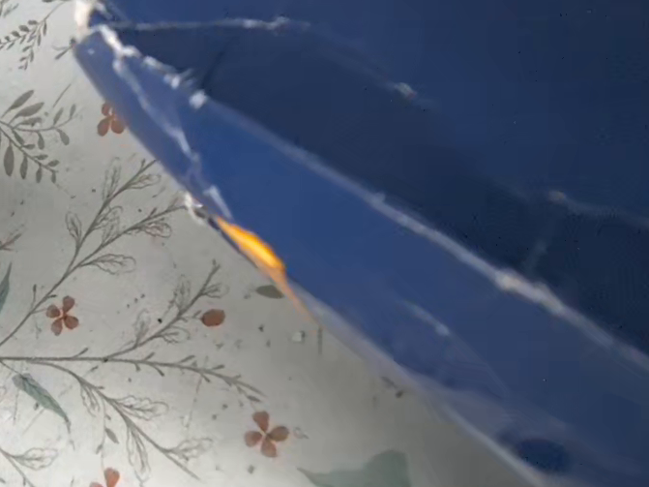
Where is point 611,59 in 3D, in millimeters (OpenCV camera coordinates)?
(28, -18, 87)

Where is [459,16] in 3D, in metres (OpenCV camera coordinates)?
(0.014, -0.025, 0.091)

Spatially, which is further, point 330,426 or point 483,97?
point 330,426

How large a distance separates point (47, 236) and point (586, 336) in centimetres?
20.9

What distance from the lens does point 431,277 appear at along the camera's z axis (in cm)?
8.0

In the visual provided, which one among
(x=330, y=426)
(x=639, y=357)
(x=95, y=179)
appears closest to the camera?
(x=639, y=357)

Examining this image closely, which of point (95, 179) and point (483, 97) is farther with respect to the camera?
point (95, 179)

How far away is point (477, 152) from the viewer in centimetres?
8.3

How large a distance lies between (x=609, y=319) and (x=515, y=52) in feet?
0.10

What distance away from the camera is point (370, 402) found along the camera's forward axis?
0.21m

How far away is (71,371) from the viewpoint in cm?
22.1

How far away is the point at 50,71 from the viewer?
0.27 m

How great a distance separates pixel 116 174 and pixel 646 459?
20.2 centimetres

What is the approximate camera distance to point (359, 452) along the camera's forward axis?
0.20 meters

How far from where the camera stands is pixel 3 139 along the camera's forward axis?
0.26m

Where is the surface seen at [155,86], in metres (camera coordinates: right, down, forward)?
(-0.023, -0.021, 0.090)

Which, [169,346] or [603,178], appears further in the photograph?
[169,346]

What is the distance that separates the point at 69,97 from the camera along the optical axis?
0.858 feet

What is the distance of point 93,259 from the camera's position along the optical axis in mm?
235

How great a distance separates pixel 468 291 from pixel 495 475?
0.431ft

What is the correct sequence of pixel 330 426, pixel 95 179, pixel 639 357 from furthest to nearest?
1. pixel 95 179
2. pixel 330 426
3. pixel 639 357
